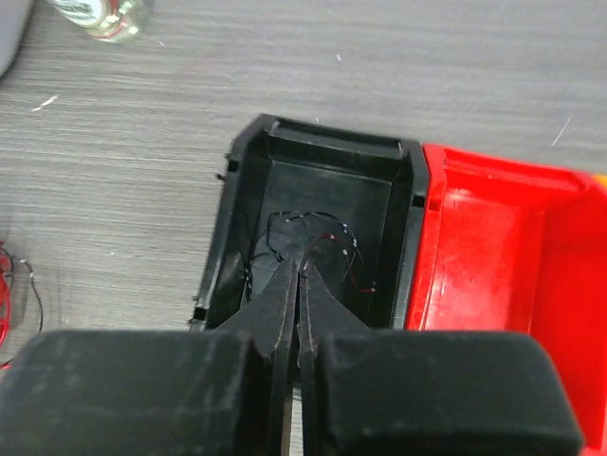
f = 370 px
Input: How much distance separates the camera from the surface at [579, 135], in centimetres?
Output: 29.4 cm
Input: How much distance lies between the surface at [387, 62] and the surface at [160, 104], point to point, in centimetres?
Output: 19.4 cm
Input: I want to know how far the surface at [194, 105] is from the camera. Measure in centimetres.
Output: 31.1 cm
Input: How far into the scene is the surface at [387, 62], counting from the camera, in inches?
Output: 12.2 in
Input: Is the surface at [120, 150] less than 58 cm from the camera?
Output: Yes
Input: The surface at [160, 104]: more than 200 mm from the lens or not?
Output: Yes
